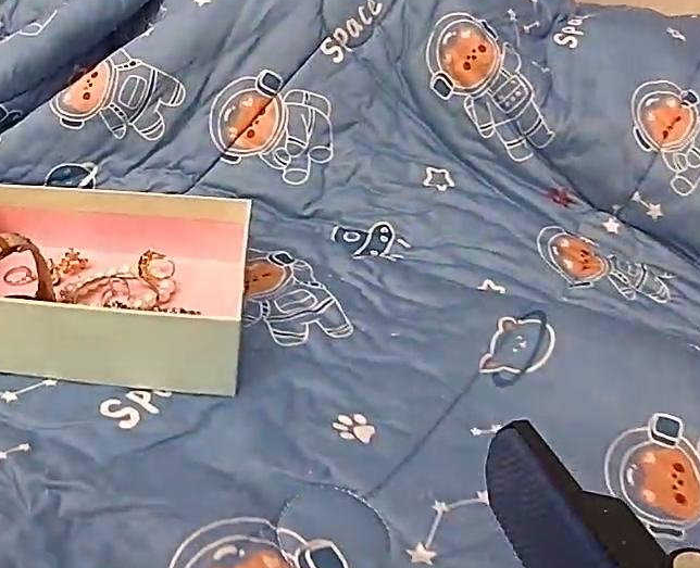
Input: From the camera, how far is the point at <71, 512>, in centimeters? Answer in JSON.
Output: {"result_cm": 25.6}
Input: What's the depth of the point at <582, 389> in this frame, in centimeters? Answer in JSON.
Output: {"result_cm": 37.6}
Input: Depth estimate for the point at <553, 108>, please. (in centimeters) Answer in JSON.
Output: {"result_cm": 54.5}
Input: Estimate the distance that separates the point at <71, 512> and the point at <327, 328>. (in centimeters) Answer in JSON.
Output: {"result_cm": 19.7}
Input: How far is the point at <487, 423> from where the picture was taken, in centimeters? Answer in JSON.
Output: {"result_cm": 35.8}
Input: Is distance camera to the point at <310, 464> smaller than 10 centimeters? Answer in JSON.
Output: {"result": false}
